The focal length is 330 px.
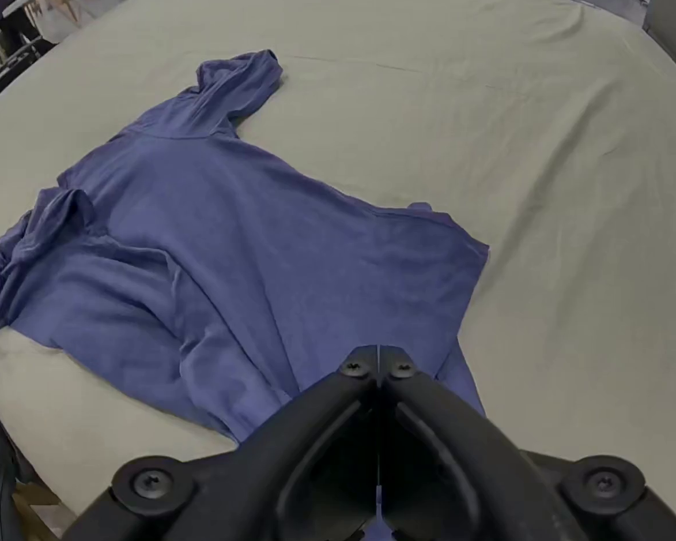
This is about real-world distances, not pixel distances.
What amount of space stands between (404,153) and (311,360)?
212mm

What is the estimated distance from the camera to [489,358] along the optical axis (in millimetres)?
209

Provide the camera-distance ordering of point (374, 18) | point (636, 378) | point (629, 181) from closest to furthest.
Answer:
point (636, 378) < point (629, 181) < point (374, 18)

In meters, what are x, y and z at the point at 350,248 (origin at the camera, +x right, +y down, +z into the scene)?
(0.010, -0.017, 0.258)

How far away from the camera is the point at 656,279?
0.209 metres

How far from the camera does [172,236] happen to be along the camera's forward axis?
27.3 cm

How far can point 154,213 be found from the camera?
0.283 metres

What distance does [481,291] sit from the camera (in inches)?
9.14

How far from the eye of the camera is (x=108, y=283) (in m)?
0.251

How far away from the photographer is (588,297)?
0.709 feet

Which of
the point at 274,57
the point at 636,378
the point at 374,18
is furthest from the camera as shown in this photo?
the point at 374,18

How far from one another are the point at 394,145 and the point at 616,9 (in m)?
4.955

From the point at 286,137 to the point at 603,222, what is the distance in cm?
33.9

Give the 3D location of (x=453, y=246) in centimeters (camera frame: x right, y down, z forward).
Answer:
(9.2, -1.7, 24.9)

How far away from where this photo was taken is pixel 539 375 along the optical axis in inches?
7.80

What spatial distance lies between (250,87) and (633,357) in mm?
494

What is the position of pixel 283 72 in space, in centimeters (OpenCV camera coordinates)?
(-8.3, -26.8, 39.4)

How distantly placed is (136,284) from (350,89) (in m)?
0.324

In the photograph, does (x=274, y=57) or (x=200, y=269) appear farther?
(x=274, y=57)

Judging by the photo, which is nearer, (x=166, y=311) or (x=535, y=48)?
(x=166, y=311)

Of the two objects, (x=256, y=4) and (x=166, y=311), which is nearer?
(x=166, y=311)

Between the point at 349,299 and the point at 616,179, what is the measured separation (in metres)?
0.320

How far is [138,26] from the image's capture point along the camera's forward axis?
0.614 metres
